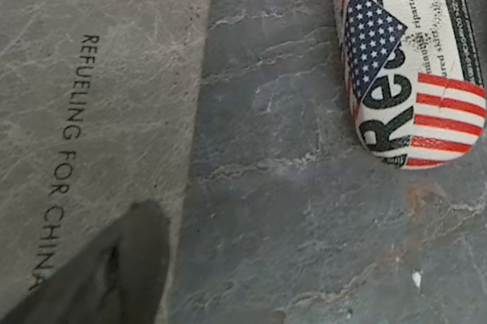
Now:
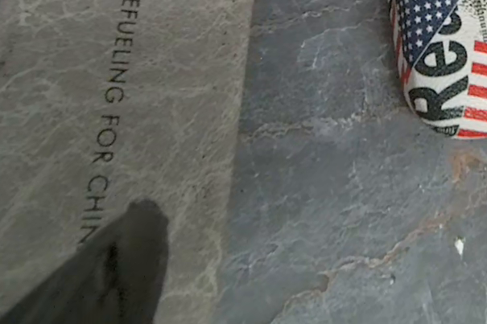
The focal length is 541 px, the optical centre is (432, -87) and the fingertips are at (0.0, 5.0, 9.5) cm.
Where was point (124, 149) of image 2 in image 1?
[79, 181]
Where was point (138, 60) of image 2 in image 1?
[94, 101]
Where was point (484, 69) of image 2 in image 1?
[428, 99]
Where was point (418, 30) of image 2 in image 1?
[365, 66]
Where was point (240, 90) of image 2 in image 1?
[191, 125]
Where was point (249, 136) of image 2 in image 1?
[204, 178]
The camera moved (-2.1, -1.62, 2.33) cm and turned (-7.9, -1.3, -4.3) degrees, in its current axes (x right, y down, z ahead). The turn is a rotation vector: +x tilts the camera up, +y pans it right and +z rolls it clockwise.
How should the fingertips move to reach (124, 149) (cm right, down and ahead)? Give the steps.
In image 1: (79, 181)
Lens distortion: small
With the camera's turn undone = (79, 181) rotated by (7.9, 1.3, 4.3) degrees = (99, 66)
Disparity in y = 66 - 149 = -83 px
Pixels from centre = 66 - (-87) = 153 px
Depth = (focal length × move down - pixels from centre × move ahead) / disparity = (541 × (-1.62) - 153 × 2.33) / (-83) = (-876.42 - 356.49) / (-83) = -1232.91 / (-83) = 14.9 cm
Right of the camera ≈ -8.6 cm
Down from the camera ≈ 6.0 cm
Offset = (right, down, depth) - fingertips = (-8.6, 6.0, 14.9) - (0.0, 5.0, 9.5) = (-8.6, 1.0, 5.4) cm
Would closing now pinch that exact spot? no
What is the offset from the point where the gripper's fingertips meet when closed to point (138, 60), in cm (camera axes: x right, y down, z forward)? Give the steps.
In image 1: (94, 101)
Lens distortion: small
With the camera's turn undone = (94, 101) rotated by (7.9, 1.3, 4.3) degrees = (112, -5)
Disparity in y = -5 - 60 = -65 px
Pixels from centre = -5 - (-87) = 82 px
Depth = (focal length × move down - pixels from centre × move ahead) / disparity = (541 × (-1.62) - 82 × 2.33) / (-65) = (-876.42 - 191.06) / (-65) = -1067.48 / (-65) = 16.4 cm
Right of the camera ≈ -8.9 cm
Down from the camera ≈ 4.2 cm
Offset = (right, down, depth) - fingertips = (-8.9, 4.2, 16.4) - (0.0, 5.0, 9.5) = (-8.9, -0.8, 6.9) cm
Would closing now pinch that exact spot? no
